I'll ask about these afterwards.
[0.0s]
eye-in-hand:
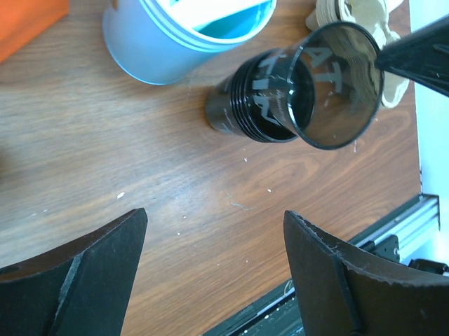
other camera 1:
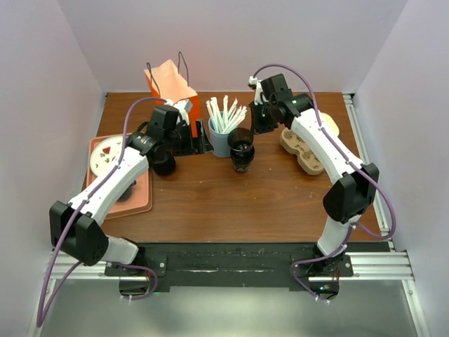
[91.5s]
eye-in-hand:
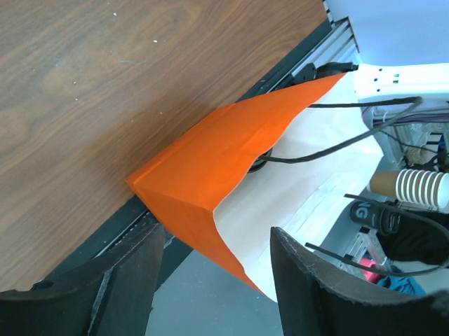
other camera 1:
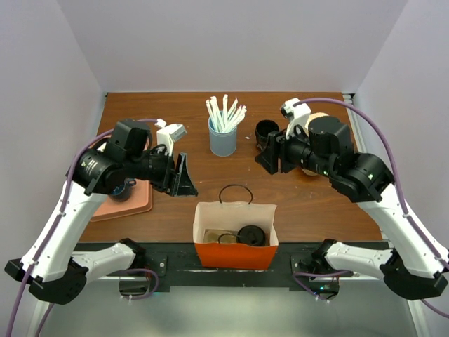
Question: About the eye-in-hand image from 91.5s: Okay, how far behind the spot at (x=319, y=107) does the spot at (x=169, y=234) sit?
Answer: about 14 centimeters

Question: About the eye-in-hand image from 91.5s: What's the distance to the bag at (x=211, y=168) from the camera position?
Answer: about 24 centimeters

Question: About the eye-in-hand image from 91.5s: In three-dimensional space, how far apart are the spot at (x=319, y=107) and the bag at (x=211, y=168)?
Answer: about 17 centimeters

